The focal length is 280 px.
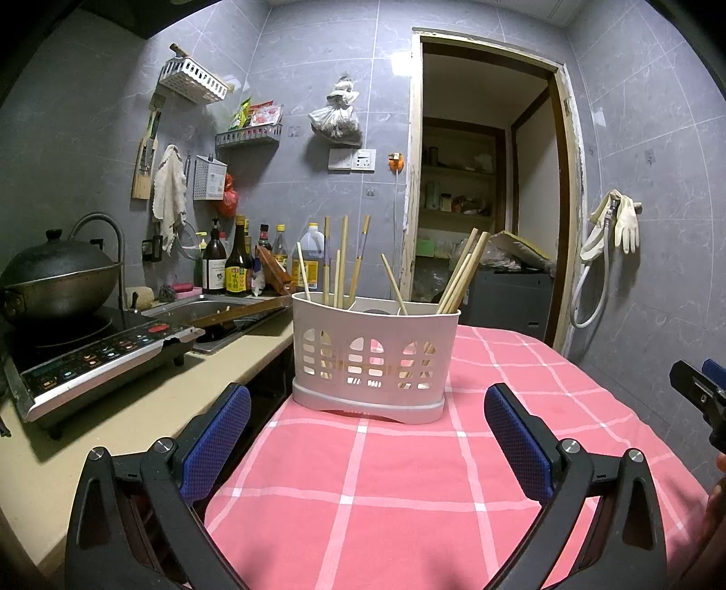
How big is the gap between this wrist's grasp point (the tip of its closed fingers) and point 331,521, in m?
0.122

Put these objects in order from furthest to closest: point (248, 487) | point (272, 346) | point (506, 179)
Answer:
point (506, 179), point (272, 346), point (248, 487)

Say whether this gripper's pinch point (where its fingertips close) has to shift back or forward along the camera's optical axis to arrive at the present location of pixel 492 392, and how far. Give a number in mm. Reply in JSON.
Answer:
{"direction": "back", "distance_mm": 30}

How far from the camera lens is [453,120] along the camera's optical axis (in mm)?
1923

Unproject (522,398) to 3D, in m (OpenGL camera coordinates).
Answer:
(0.226, -0.132, -0.340)

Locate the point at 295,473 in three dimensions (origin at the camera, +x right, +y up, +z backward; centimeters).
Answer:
(-5.9, -14.3, -20.3)

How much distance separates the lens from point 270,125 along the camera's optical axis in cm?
82.3

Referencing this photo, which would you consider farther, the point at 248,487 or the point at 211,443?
the point at 248,487

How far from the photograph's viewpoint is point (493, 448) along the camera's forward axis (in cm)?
24.0

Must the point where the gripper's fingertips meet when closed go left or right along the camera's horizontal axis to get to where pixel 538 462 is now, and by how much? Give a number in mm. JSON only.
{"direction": "right", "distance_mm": 51}

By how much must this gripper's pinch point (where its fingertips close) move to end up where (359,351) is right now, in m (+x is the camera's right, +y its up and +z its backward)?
(-0.005, -0.012, -0.153)

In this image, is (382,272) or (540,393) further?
(382,272)

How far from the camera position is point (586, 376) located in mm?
393

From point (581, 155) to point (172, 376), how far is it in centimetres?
149.1

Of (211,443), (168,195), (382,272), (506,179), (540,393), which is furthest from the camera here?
(506,179)

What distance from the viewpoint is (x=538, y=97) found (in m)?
1.183

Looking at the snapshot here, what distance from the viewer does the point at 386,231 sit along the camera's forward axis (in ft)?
3.183

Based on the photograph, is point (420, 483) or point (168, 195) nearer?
point (420, 483)

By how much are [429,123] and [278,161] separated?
1.669 metres

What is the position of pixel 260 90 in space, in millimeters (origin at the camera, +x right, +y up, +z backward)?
(-462, 956, -890)

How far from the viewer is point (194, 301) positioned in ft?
2.554

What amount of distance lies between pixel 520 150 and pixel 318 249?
1863mm

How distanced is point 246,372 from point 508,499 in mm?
362

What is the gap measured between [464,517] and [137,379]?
0.412 m

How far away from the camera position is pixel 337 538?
0.139 m

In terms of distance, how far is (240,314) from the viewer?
0.495 m

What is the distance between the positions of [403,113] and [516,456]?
3.676ft
